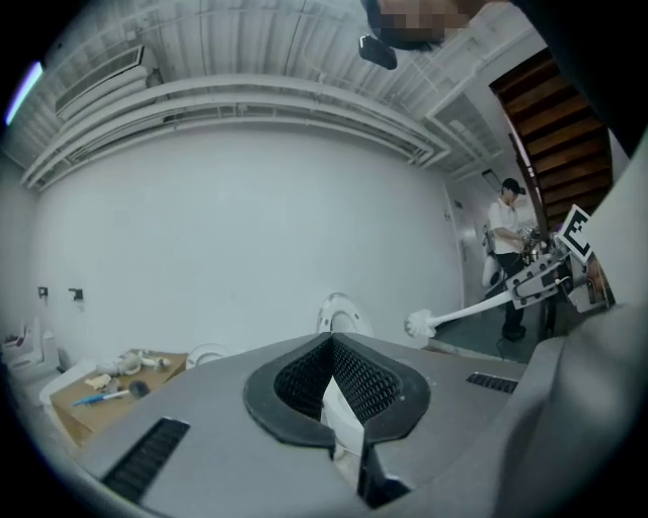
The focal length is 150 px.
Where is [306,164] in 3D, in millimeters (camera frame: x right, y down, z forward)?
(-182, -851, 1248)

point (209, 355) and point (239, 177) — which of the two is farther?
point (239, 177)

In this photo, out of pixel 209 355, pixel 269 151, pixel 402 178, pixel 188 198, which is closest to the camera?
pixel 209 355

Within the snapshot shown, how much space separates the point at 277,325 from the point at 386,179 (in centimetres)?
177.7

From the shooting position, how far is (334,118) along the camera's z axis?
3.985 ft

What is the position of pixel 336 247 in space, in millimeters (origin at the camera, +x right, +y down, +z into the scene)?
(84, -89, 1239)

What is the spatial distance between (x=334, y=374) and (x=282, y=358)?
51 mm

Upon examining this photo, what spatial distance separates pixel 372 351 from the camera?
0.259ft

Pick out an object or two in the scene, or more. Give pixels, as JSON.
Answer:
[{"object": "brush", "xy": [422, 325]}]

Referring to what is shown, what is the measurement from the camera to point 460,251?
6.115 feet

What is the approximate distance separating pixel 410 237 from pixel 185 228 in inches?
81.24

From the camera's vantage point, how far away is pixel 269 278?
3.460 feet

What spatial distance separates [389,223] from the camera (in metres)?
1.450

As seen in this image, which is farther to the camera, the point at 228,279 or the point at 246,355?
the point at 228,279

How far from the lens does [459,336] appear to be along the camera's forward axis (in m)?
1.358

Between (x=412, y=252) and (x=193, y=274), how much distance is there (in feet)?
6.477

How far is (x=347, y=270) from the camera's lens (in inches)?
49.03

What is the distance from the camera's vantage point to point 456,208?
199.5cm
